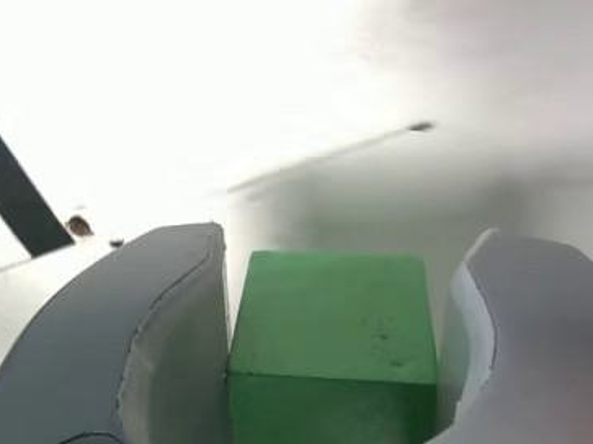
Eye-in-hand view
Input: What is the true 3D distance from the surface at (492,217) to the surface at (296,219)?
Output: 5.4 cm.
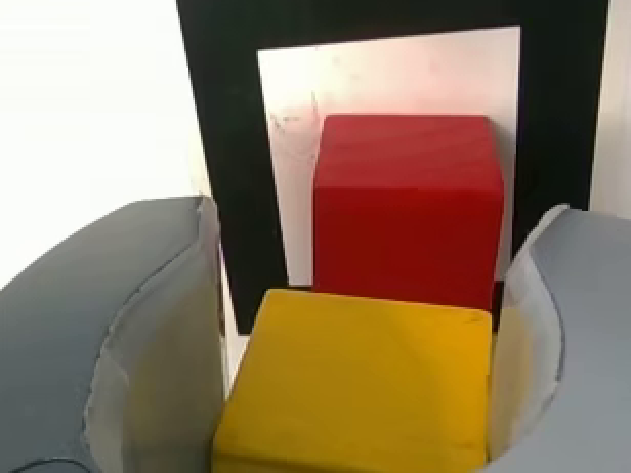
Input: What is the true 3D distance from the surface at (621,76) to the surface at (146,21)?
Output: 11.3 cm.
